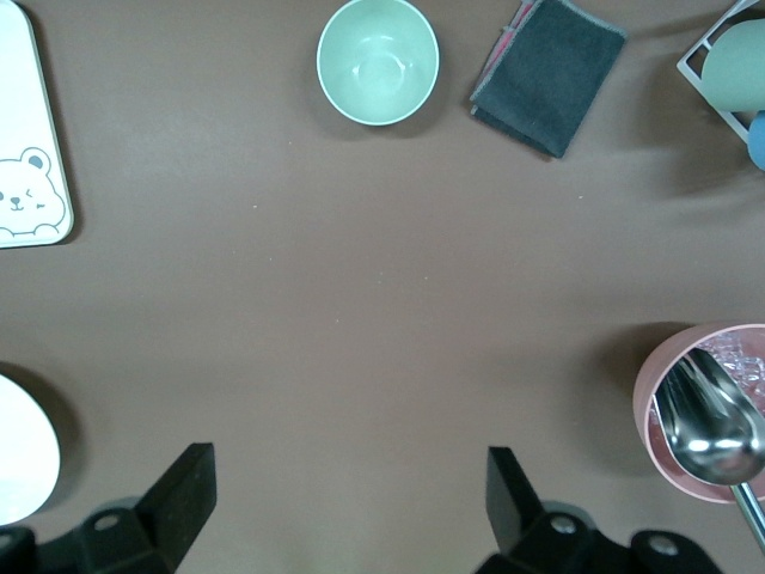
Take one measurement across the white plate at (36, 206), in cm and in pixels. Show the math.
True span ≈ 22.0 cm
Opposite edges: (36, 48), (36, 244)
Apparent span = 244 − 48 = 196 px
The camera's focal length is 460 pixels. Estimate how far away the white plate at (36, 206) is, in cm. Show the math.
Distance from the camera = focal length × true span / apparent span = 460 × 22.0 / 196 = 51.6 cm
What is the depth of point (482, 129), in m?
0.50
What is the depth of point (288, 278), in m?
0.55
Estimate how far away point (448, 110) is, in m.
0.50
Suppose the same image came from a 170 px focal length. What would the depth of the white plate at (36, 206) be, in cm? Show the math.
Distance from the camera = focal length × true span / apparent span = 170 × 22.0 / 196 = 19.1 cm
